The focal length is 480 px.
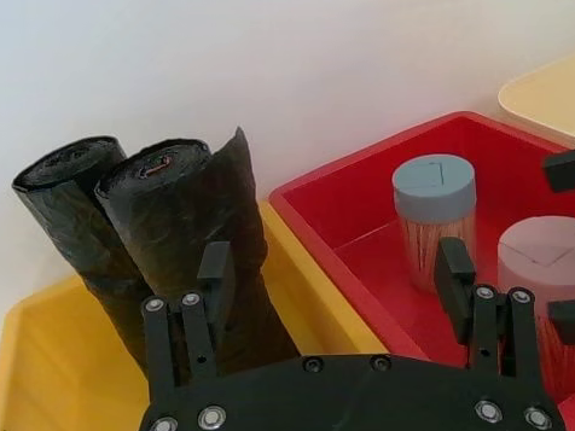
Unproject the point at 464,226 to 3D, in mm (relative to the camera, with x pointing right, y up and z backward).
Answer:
(111, -7, -292)

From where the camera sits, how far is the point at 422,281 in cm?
32.6

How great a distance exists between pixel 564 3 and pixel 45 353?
20.12 inches

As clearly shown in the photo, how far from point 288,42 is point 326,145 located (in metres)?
0.08

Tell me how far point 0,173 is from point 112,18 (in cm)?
11.3

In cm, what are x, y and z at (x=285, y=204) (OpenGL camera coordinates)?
(-0.1, 0.8, -34.1)

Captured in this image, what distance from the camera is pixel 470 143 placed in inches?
15.41

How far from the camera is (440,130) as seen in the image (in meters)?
0.39

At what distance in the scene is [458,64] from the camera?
0.40 metres

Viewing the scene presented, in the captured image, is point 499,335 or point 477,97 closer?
point 499,335

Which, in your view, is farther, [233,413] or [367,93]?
[367,93]

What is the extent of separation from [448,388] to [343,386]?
2.4 cm

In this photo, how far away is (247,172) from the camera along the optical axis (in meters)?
0.20

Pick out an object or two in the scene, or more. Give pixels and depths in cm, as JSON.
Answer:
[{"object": "garbage bag", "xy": [185, 232], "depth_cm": 18.5}]

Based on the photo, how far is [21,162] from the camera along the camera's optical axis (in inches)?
11.60

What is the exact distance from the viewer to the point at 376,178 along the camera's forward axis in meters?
0.39

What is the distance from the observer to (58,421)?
0.29 m

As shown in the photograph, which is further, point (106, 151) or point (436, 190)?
point (436, 190)
